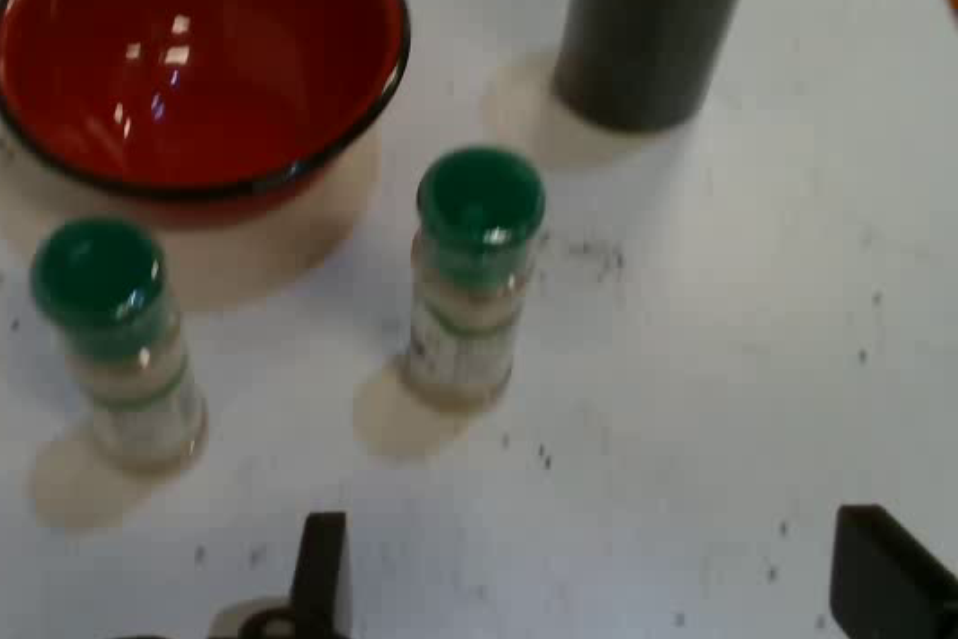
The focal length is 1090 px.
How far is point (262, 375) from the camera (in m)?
0.398
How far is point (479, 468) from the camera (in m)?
0.378
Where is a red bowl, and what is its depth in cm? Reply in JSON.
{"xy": [198, 62], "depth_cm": 46.2}
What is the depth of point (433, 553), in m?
0.363
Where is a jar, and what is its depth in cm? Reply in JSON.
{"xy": [99, 269], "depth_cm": 30.2}
